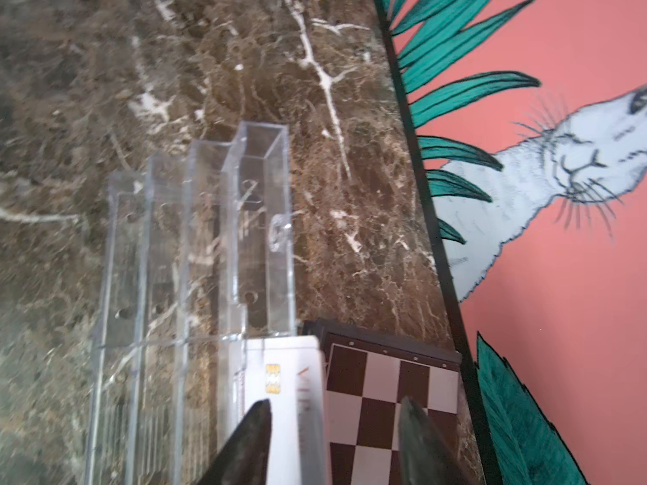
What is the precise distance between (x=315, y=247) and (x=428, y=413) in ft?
0.48

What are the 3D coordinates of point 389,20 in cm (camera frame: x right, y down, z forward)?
(8.7, -27.3, 38.7)

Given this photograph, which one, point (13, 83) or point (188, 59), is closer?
point (13, 83)

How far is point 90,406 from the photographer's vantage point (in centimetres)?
17.6

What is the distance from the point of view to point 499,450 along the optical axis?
0.919 feet

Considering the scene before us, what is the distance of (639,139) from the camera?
0.18 m

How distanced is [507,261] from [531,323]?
53 mm

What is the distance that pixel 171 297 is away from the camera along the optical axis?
204 millimetres

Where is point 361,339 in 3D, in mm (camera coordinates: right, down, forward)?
(27, 64, 203)

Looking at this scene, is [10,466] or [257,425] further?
[10,466]

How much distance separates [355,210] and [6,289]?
0.24m

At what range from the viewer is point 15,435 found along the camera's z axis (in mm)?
163

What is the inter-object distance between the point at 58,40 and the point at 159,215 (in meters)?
0.14

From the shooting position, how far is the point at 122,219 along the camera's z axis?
20.7 cm

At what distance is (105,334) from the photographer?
187 millimetres

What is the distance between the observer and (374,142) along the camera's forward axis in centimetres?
30.2

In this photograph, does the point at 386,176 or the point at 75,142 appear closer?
the point at 75,142

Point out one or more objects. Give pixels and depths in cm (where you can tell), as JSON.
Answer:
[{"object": "credit card", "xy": [280, 375], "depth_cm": 12.6}, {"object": "clear tray", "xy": [199, 232]}]
